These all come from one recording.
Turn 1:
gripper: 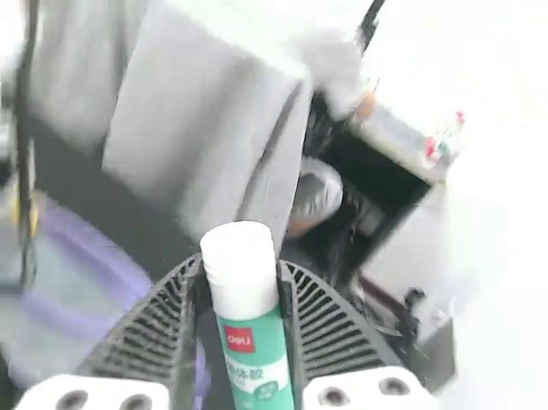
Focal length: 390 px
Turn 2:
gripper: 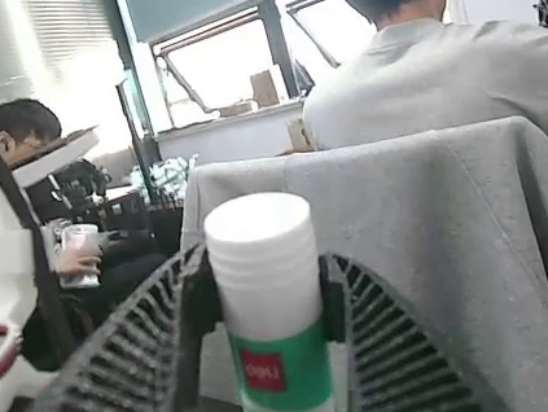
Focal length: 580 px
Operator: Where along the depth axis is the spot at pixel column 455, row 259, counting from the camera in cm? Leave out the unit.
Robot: 51.9
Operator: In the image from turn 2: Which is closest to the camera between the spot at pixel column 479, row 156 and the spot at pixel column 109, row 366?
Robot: spot at pixel column 109, row 366
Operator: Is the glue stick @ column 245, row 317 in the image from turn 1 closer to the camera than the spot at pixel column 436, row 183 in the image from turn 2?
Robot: yep
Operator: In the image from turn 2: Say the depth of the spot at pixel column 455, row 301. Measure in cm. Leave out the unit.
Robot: 52.7
